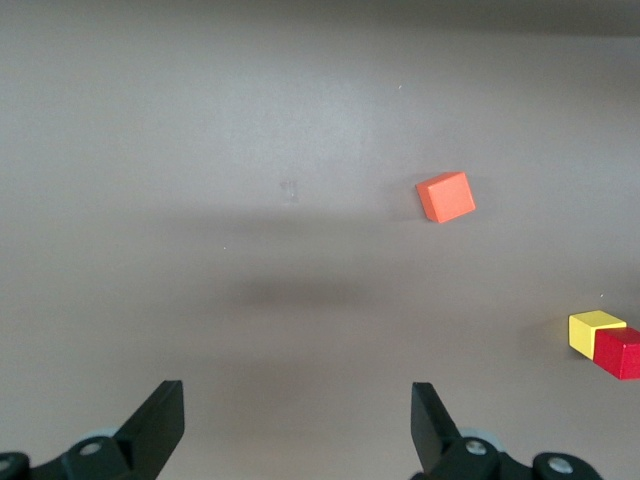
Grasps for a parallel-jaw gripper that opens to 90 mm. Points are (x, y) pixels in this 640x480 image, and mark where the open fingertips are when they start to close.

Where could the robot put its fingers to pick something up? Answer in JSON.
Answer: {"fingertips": [[433, 163], [452, 227]]}

